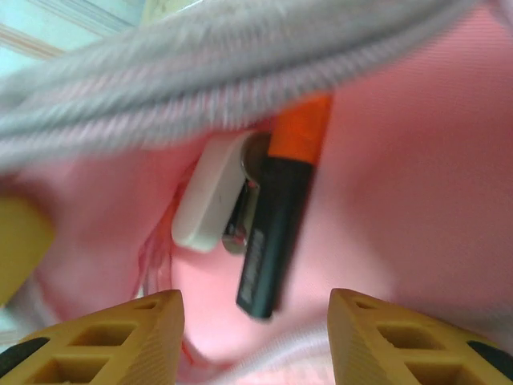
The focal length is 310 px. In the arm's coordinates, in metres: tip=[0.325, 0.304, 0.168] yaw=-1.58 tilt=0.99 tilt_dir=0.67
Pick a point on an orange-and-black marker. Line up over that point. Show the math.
Orange-and-black marker: at (280, 217)
Spot straight below the gripper: (329, 302)
Offset right in the image ≈ -0.017 m
Offset up in the image ≈ 0.034 m
Image right, in the arm's axes = (cos(yaw), sin(yaw)) = (cos(-1.58), sin(-1.58)) = (-0.009, -1.000)
Image up, in the arm's axes = (-sin(yaw), cos(yaw)) = (1.000, -0.009)
Move = offset right × image right + offset up × image up = -0.017 × (-0.009, -1.000) + 0.034 × (1.000, -0.009) = (0.034, 0.017) m
New position = tip + move = (0.325, 0.304) + (0.034, 0.017) = (0.359, 0.321) m
Distance to move = √(0.034² + 0.017²) = 0.038 m
Already lined up (within 0.02 m)? 0.038 ≥ 0.02, so no
